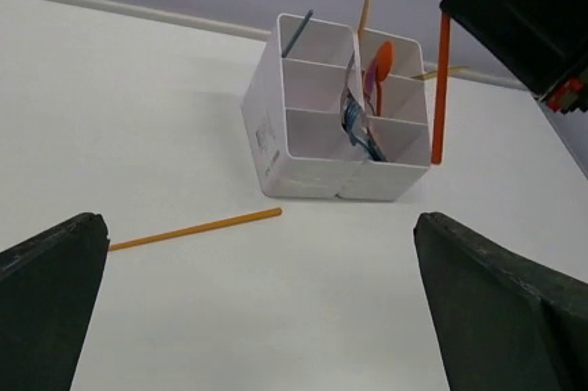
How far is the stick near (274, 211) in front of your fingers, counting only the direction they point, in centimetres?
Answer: 23.0 centimetres along the approach axis.
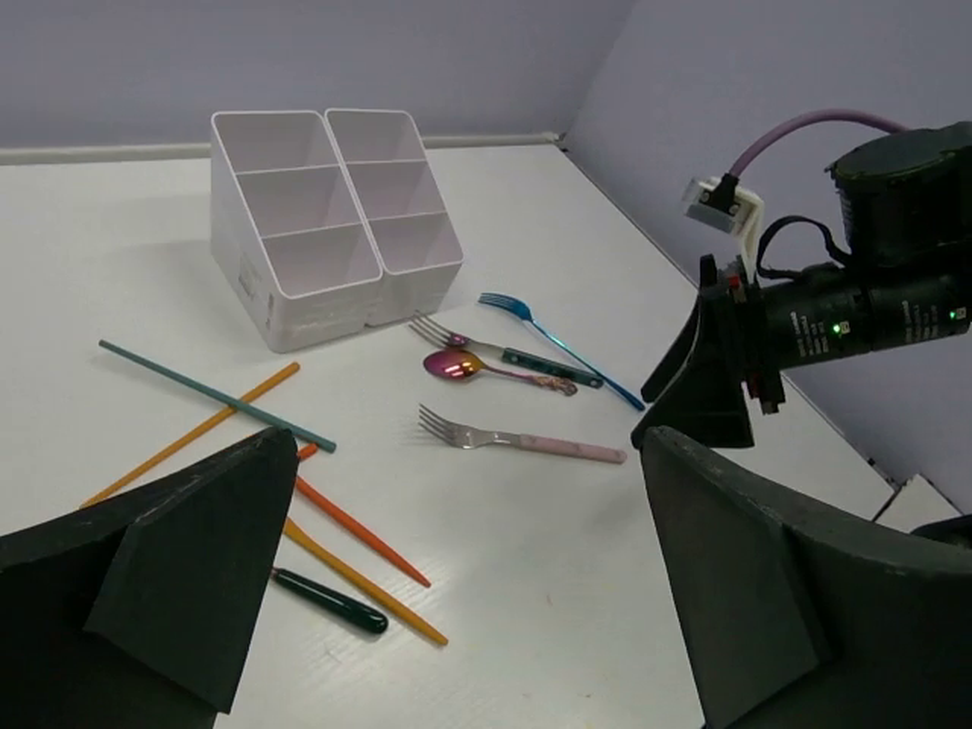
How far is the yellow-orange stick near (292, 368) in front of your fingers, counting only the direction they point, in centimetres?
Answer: 23.2 centimetres along the approach axis.
